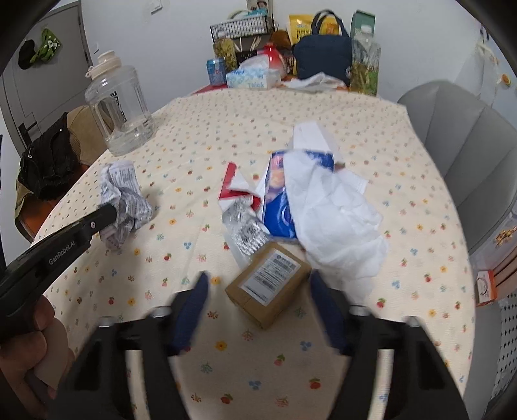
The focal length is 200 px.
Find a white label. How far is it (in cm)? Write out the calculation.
Location: (271, 276)
Edge pixels: (252, 297), (287, 256)
Size in pixels = √((287 − 252)² + (297 − 256)²) = 54 px
True size ≈ 3.2 cm
Depth = focal length × true size / size in pixels = 200 × 3.2 / 54 = 11.9 cm
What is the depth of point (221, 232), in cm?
17.2
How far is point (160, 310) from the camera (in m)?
0.073
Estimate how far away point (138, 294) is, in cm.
13.9
